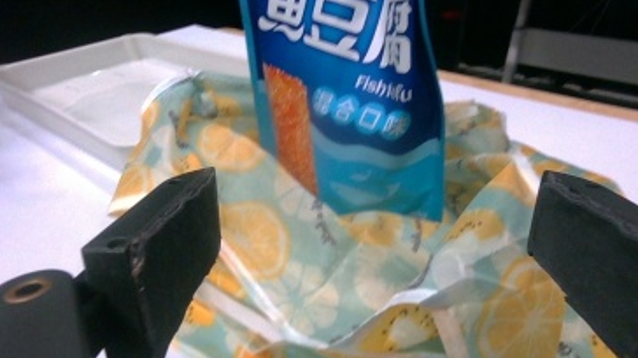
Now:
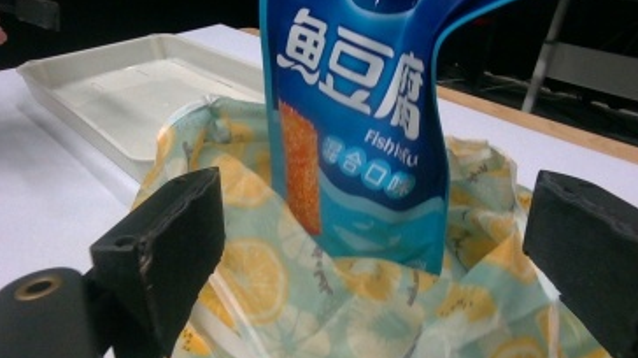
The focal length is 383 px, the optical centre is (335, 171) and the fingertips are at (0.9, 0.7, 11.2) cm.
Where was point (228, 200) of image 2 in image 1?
[220, 166]
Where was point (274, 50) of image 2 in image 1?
[255, 14]
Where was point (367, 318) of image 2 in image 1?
[373, 265]
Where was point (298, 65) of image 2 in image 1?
[281, 25]
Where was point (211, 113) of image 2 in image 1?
[195, 85]
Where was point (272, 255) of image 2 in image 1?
[270, 214]
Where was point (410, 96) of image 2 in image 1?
[399, 29]
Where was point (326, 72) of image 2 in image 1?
[311, 24]
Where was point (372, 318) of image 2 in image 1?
[379, 264]
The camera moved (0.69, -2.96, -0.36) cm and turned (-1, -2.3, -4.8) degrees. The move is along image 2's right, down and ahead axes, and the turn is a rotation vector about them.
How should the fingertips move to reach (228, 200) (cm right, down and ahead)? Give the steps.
Same point in image 1: (220, 166)
Lens distortion: small
Without the rotation = (220, 166) rotated by (1, 2.3, 4.8) degrees = (238, 151)
Shift in y = 151 - 200 = -49 px
Pixels from centre = 151 - 171 = -20 px
Depth = (focal length · move down - pixels from centre · move ahead) / shift = (383 · (-2.96) - (-20) · (-0.36)) / (-49) = (-1133.68 - 7.2) / (-49) = -1140.88 / (-49) = 23.3 cm
Right of the camera = (x - centre x) · depth / focal length = (228 - 335) · 23.3 / 383 = -6.5 cm
Down from the camera = (y - centre y) · depth / focal length = (200 - 171) · 23.3 / 383 = 1.8 cm
Offset = (right, down, depth) - fingertips = (-6.5, 1.8, 23.3) - (0.9, 0.7, 11.2) = (-7.4, 1.1, 12.1) cm
Would the fingertips close on that exact spot? no
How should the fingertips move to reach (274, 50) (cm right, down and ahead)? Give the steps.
Same point in image 1: (255, 14)
Lens distortion: small
Without the rotation = (255, 14) rotated by (1, 2.3, 4.8) degrees = (284, 2)
Shift in y = 2 - 50 = -48 px
Pixels from centre = 2 - 171 = -169 px
Depth = (focal length · move down - pixels from centre · move ahead) / shift = (383 · (-2.96) - (-169) · (-0.36)) / (-48) = (-1133.68 - 60.84) / (-48) = -1194.52 / (-48) = 24.9 cm
Right of the camera = (x - centre x) · depth / focal length = (274 - 335) · 24.9 / 383 = -4.0 cm
Down from the camera = (y - centre y) · depth / focal length = (50 - 171) · 24.9 / 383 = -7.9 cm
Offset = (right, down, depth) - fingertips = (-4.0, -7.9, 24.9) - (0.9, 0.7, 11.2) = (-4.9, -8.6, 13.7) cm
Would the fingertips close on that exact spot? no
